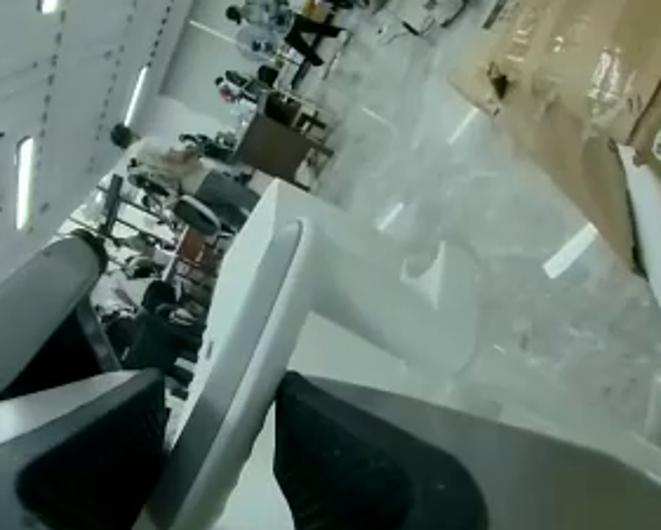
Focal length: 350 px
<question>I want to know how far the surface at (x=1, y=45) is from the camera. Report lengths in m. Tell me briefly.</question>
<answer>Approximately 1.58 m.</answer>
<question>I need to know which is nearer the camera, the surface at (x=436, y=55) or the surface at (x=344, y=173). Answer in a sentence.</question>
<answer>It looks like the surface at (x=436, y=55) is nearer.</answer>
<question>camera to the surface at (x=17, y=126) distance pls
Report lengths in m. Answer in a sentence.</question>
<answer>The depth is 2.35 m.</answer>
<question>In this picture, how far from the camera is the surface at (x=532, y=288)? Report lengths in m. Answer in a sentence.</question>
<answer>I'd say 1.03 m.</answer>
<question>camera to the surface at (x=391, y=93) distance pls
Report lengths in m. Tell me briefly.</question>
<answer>2.31 m from the camera.</answer>
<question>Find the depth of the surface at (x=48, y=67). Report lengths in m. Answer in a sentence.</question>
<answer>The surface at (x=48, y=67) sits about 2.35 m away.</answer>
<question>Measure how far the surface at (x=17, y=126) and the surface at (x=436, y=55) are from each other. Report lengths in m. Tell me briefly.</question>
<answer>About 3.66 m apart.</answer>
